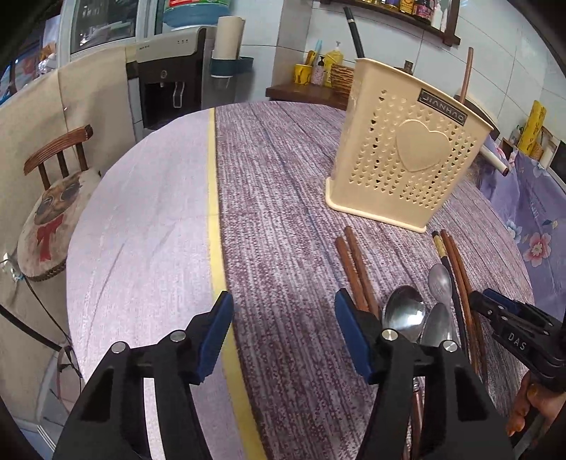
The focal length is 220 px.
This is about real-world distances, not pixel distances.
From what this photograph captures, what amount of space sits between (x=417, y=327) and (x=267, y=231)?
14.6 centimetres

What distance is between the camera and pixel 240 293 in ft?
0.485

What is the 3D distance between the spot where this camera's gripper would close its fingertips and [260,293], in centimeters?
2.6

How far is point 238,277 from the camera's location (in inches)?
6.15

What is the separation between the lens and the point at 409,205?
0.201 metres

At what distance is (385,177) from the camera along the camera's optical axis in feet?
0.606

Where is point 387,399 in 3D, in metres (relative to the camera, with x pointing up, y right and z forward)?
(-0.044, 0.028, 0.042)

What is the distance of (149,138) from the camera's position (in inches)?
11.38

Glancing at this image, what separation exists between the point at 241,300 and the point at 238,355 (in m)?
0.039

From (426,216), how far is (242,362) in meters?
0.231

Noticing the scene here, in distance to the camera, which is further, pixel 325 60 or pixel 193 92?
pixel 325 60

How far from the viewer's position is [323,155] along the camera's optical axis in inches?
11.98

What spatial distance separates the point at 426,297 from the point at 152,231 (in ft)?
0.845

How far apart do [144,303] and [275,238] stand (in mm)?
119

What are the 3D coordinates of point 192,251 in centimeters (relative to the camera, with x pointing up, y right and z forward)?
(-1.1, -7.4, 16.4)

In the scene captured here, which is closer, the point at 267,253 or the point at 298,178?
the point at 267,253

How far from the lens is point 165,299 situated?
0.134 m

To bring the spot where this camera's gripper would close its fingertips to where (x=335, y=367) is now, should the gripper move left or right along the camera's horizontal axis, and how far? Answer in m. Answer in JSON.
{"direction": "right", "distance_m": 0.034}

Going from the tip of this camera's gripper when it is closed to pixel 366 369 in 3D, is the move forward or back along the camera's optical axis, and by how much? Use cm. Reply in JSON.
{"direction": "back", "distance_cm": 7.0}

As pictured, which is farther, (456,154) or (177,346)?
(456,154)

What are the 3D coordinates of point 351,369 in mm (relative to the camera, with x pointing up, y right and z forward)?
(-87, 45, 120)

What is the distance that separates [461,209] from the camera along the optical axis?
0.287 meters

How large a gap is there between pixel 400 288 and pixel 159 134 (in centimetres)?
40.3

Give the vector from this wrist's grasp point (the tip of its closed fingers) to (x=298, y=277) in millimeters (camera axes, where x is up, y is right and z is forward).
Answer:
(4, 11, 32)

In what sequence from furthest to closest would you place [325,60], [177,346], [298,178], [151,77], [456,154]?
[325,60] > [151,77] > [298,178] > [456,154] > [177,346]

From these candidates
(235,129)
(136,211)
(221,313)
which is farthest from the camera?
(235,129)

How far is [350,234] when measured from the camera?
0.198 meters
